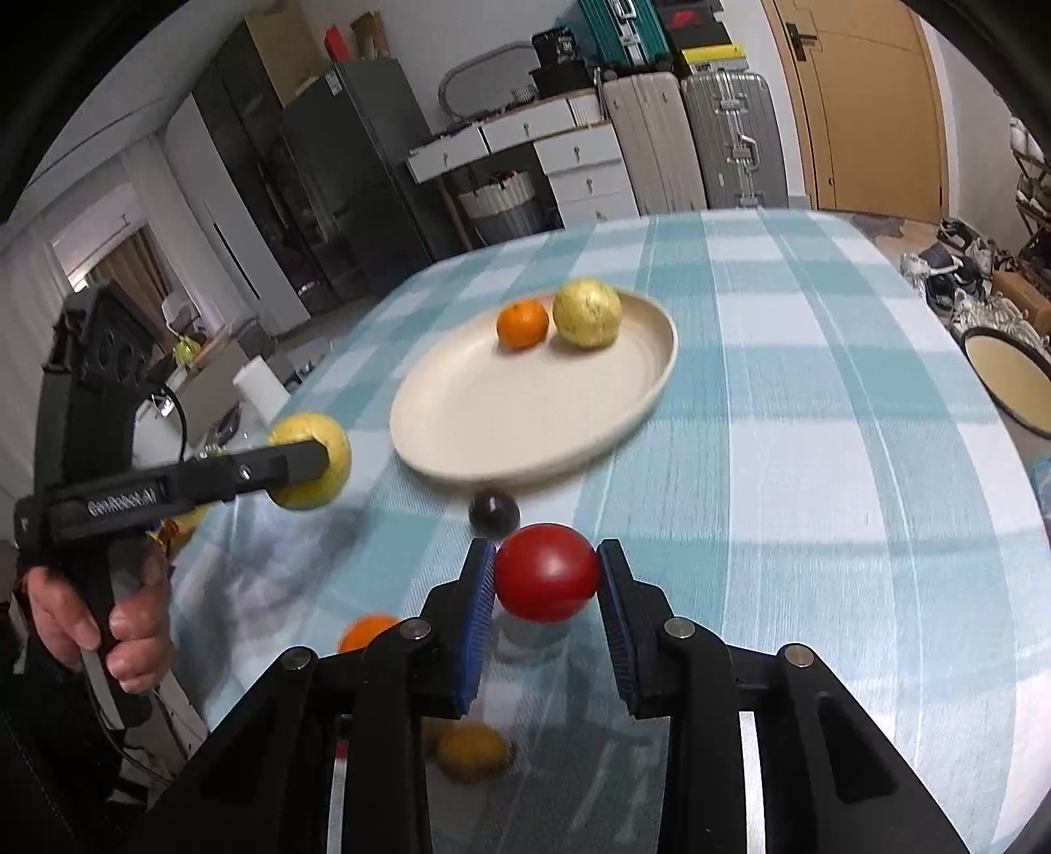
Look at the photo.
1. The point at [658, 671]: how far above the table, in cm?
Approx. 7.9 cm
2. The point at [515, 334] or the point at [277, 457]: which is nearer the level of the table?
The point at [515, 334]
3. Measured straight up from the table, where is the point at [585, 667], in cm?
Approx. 0.0 cm
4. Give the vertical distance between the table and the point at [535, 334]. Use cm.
Approx. 1.6 cm
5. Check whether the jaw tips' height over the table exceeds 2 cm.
Yes
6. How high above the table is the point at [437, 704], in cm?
Approx. 9.0 cm
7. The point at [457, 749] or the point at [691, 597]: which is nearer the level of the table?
The point at [691, 597]
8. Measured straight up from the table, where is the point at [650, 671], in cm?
Approx. 7.9 cm
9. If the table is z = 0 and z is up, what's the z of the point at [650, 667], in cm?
Approx. 7.9 cm
